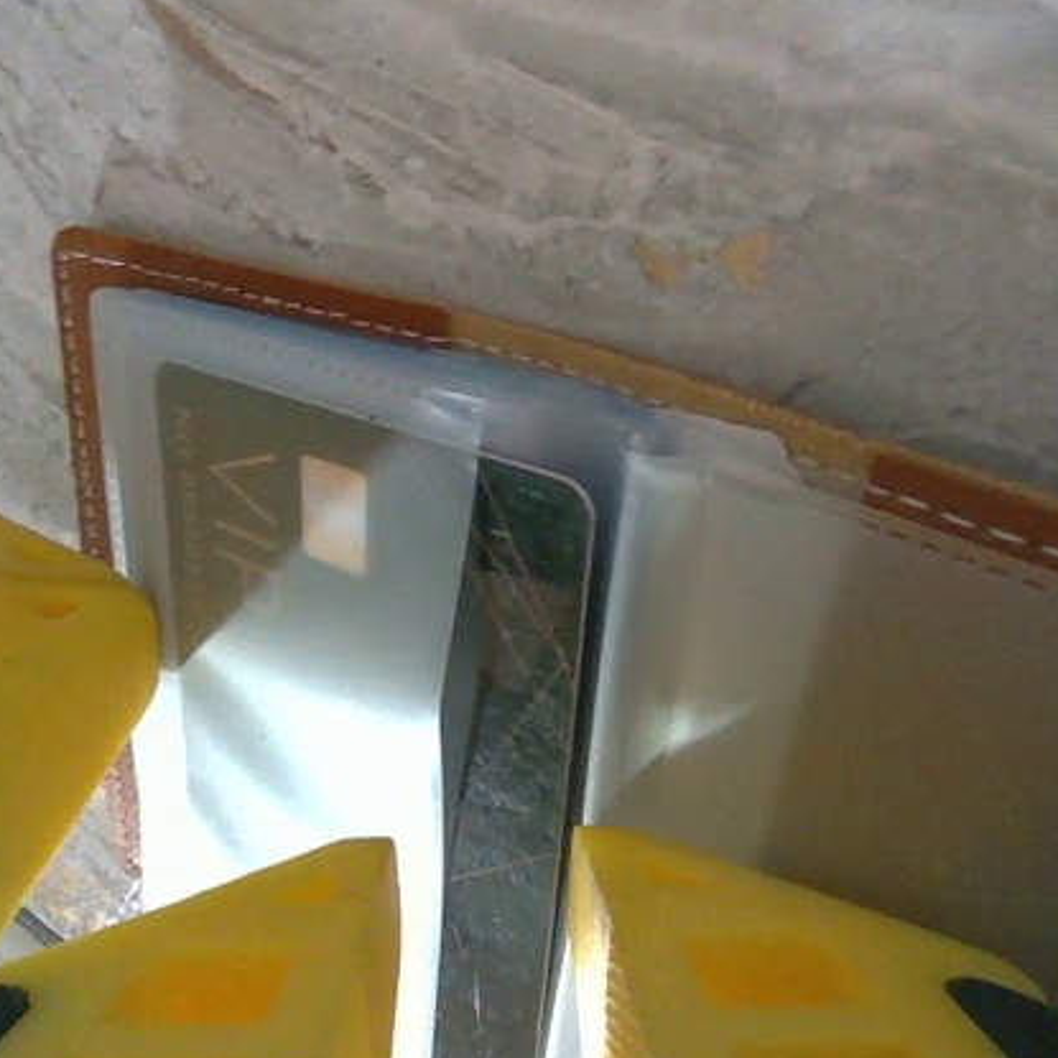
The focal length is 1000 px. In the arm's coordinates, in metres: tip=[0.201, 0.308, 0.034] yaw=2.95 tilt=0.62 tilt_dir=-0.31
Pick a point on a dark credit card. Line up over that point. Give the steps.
Dark credit card: pixel (518, 730)
Going straight down, the gripper lands at: (502, 860)
Offset right in the picture ≈ 0.002 m
Offset up in the picture ≈ 0.015 m
Picture right, in the arm's axes = (cos(yaw), sin(yaw)) = (cos(2.95), sin(2.95)) = (-0.982, 0.190)
Picture up, in the arm's axes = (-sin(yaw), cos(yaw)) = (-0.190, -0.982)
Move = offset right * picture right + offset up * picture up = 0.002 * (-0.982, 0.190) + 0.015 * (-0.190, -0.982) = (-0.005, -0.014) m
Target = tip + move = (0.201, 0.308) + (-0.005, -0.014) = (0.196, 0.294) m
Length of the move = sqrt((-0.005)^2 + (-0.014)^2) = 0.015 m
Lined up before moving (within 0.02 m)? 0.015 < 0.02, so yes
